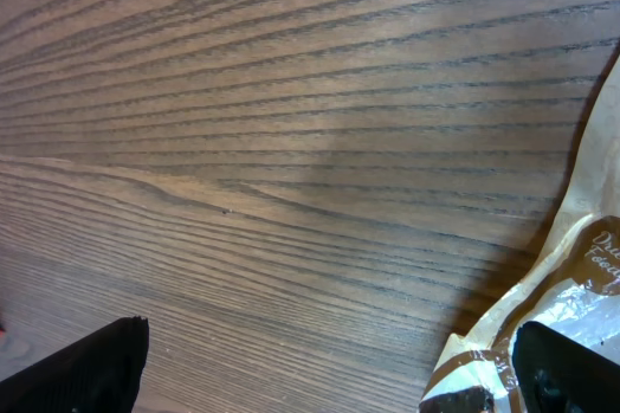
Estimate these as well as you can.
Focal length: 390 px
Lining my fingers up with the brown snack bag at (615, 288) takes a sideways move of 81 mm right.
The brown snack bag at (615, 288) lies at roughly 108 mm from the camera.
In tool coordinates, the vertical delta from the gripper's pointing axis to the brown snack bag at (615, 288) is 3 mm up.
